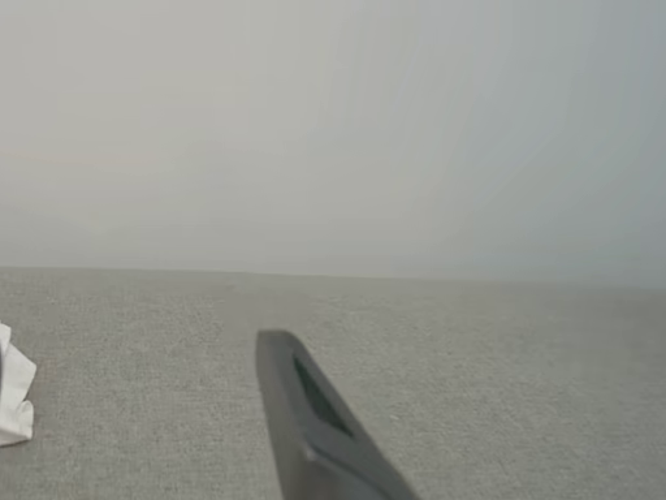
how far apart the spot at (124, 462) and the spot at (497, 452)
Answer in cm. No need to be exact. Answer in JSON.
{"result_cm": 18}
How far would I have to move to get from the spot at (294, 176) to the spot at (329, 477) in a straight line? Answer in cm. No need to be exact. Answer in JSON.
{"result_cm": 54}
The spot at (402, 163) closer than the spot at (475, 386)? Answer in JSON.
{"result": false}
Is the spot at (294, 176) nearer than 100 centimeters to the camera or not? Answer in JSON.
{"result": true}
